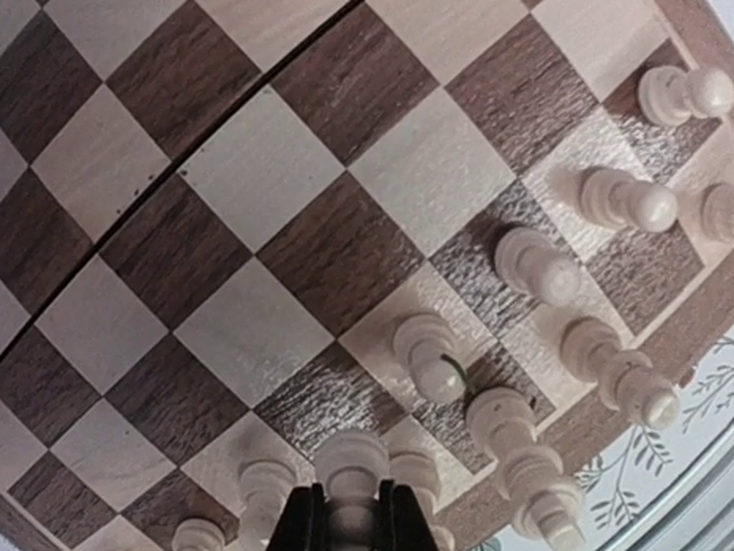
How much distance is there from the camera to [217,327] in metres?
0.13

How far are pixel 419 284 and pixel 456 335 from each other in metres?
0.02

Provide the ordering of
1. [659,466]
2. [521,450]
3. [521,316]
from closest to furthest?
[521,450], [521,316], [659,466]

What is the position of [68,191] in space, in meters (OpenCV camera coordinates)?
(-0.076, -0.020, 0.122)

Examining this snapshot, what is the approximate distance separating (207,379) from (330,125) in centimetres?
7.2

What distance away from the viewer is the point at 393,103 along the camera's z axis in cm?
12.2

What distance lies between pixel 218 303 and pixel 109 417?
1.94 inches

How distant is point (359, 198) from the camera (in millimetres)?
127

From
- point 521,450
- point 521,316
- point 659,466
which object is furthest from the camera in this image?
point 659,466

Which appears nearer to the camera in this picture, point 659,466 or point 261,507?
point 261,507

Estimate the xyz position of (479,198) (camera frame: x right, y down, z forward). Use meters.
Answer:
(0.028, -0.019, 0.129)

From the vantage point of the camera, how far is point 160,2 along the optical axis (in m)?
0.11

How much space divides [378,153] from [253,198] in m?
0.03

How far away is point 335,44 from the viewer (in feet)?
0.39

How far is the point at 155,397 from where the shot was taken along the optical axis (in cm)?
13.6

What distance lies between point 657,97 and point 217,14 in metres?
0.11

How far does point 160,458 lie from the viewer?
14.1 centimetres

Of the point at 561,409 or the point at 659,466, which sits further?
the point at 659,466

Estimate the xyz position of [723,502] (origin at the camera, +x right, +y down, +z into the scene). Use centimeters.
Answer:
(16.0, 10.5, 19.2)

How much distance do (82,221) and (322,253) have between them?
0.206 feet

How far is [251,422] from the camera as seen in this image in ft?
0.46

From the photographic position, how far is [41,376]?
0.438 feet

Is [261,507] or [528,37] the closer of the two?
[528,37]
